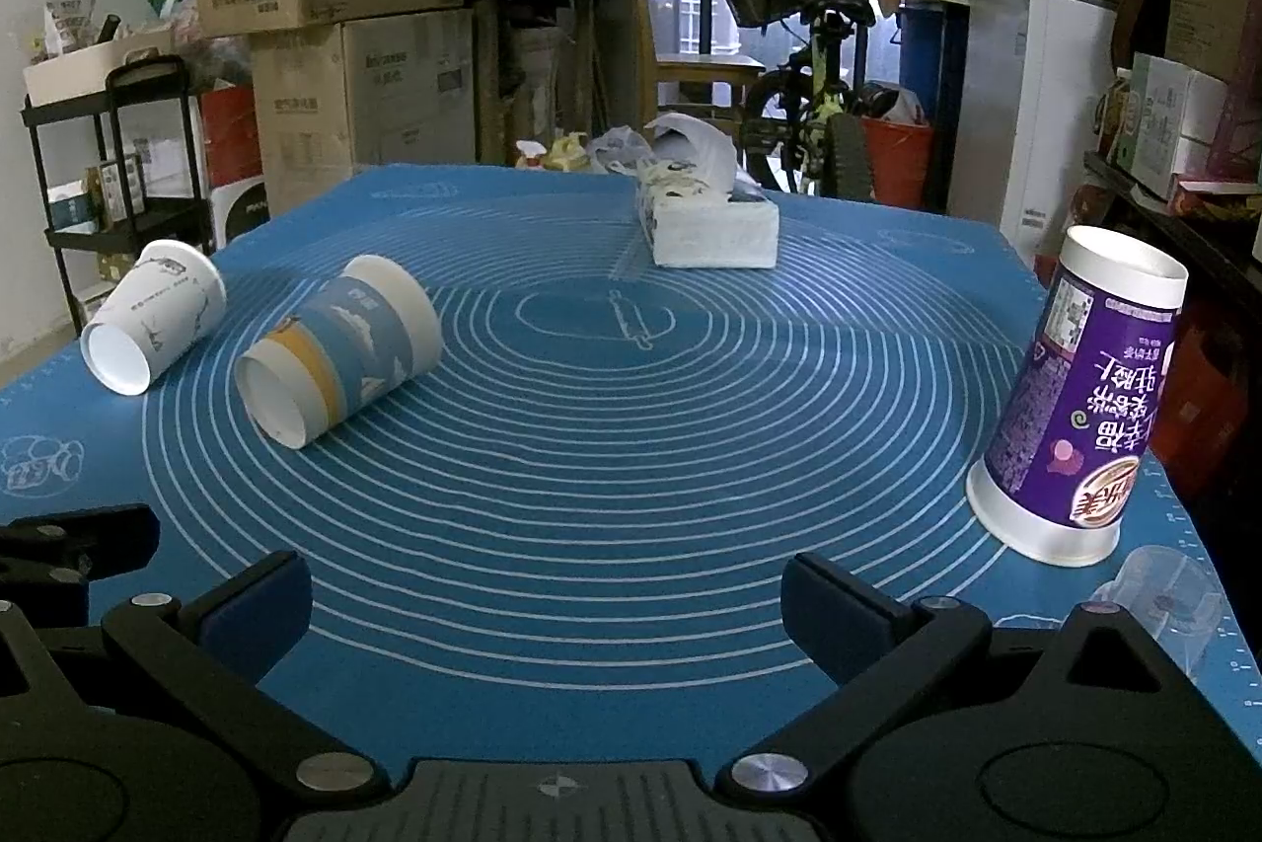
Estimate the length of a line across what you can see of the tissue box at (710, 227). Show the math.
Real size ≈ 10.0 cm
Edge pixels: (641, 222), (776, 233)
Apparent size = sqrt((776 - 641)^2 + (233 - 222)^2) = 135 px
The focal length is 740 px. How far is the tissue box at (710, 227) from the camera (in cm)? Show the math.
Depth = focal length * real size / apparent size = 740 * 10.0 / 135 = 54.8 cm
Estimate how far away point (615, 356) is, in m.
0.419
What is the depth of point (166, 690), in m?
0.065
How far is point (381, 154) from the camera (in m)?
1.289
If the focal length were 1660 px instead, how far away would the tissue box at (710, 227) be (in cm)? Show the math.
Depth = focal length * real size / apparent size = 1660 * 10.0 / 135 = 123.0 cm
